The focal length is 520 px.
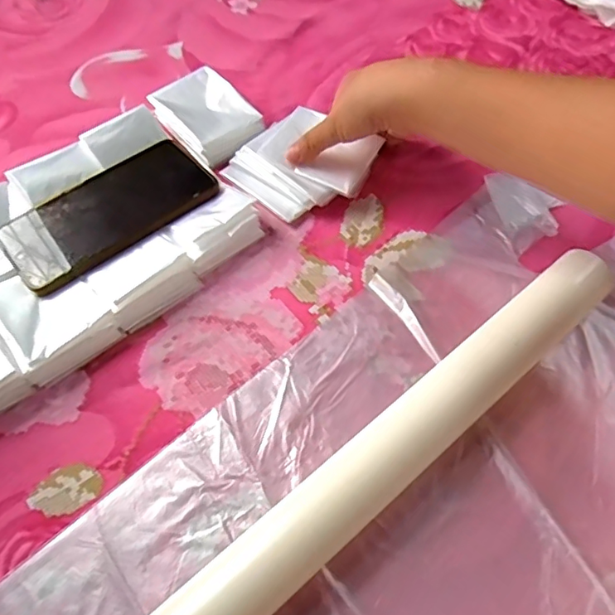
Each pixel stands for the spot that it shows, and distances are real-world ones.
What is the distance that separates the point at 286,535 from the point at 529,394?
18.3cm

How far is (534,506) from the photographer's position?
30.6 cm

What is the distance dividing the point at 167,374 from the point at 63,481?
0.089m

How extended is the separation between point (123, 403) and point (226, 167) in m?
0.214

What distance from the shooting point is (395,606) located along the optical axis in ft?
0.922

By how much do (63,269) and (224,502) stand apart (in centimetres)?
20.6

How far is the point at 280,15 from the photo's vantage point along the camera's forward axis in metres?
0.559

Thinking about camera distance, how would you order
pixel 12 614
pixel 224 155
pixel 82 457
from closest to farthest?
pixel 12 614, pixel 82 457, pixel 224 155

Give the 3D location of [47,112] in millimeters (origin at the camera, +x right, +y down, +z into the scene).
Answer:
(-247, -186, 495)

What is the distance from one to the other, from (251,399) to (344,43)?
388 mm

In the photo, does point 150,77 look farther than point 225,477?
Yes

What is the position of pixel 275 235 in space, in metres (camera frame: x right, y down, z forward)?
(-0.025, -0.057, 0.412)

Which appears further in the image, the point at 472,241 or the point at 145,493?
the point at 472,241

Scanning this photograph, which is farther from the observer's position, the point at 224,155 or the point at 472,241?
the point at 224,155

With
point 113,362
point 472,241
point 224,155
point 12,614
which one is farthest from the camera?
point 224,155

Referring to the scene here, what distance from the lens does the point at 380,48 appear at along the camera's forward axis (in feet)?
1.710

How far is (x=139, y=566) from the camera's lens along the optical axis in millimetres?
296

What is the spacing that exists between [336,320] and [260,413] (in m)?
0.086

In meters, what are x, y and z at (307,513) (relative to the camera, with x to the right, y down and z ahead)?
(0.000, 0.110, 0.278)

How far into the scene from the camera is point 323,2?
22.30 inches

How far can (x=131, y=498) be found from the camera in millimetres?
314

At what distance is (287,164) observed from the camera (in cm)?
41.9

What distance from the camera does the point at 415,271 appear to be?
0.393 m
